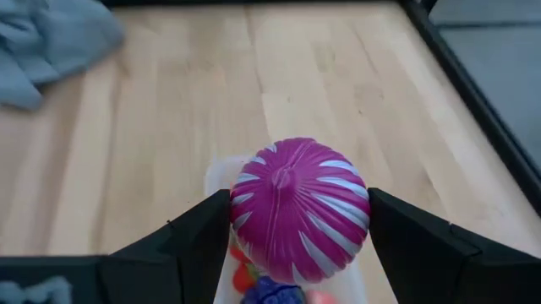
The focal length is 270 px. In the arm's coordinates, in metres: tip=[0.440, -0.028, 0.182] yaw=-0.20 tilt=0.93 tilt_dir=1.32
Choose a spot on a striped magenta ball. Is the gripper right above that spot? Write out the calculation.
Striped magenta ball: pixel (299, 209)
Spot straight below the gripper: (297, 200)
Gap right in the image ≈ -0.003 m
Gap up in the image ≈ -0.011 m
Image right, in the arm's axes = (cos(yaw), sin(yaw)) = (cos(-0.20), sin(-0.20)) = (0.980, -0.199)
Image up, in the arm's axes = (-sin(yaw), cos(yaw)) = (0.199, 0.980)
Move = gap right × image right + gap up × image up = -0.003 × (0.980, -0.199) + (-0.011) × (0.199, 0.980) = (-0.005, -0.010) m
Goal = tip + move = (0.440, -0.028) + (-0.005, -0.010) = (0.435, -0.038) m
Length of the move = √((-0.005)² + (-0.010)²) = 0.011 m
Lined up (within 0.02 m)? 0.011 < 0.02, so yes
